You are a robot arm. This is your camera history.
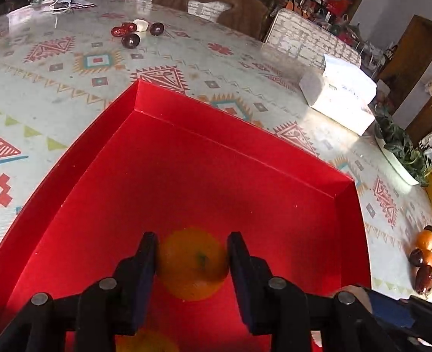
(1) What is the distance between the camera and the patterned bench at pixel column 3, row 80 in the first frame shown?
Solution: Estimated at 0.171 metres.
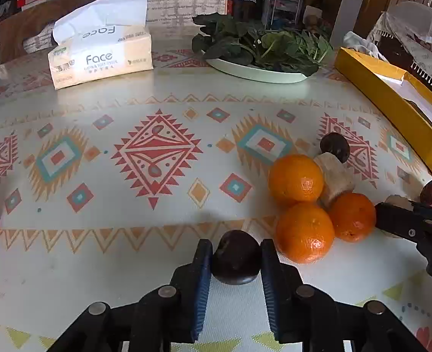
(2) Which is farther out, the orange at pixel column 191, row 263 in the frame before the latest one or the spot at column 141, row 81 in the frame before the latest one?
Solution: Looks like the spot at column 141, row 81 in the frame before the latest one.
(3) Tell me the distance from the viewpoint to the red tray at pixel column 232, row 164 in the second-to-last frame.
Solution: About 0.207 metres.
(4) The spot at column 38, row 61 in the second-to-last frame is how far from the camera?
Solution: Roughly 0.211 metres.
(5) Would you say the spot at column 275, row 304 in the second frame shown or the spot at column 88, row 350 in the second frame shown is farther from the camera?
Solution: The spot at column 275, row 304 in the second frame shown is farther.
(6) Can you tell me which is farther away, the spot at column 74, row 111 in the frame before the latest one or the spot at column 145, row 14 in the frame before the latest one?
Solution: the spot at column 145, row 14 in the frame before the latest one
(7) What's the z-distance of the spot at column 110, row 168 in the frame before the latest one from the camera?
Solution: Roughly 0.158 metres from the viewpoint.
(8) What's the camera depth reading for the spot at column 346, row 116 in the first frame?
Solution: About 0.370 metres.
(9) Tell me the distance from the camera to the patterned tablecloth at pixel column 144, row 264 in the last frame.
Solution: Approximately 0.122 metres.
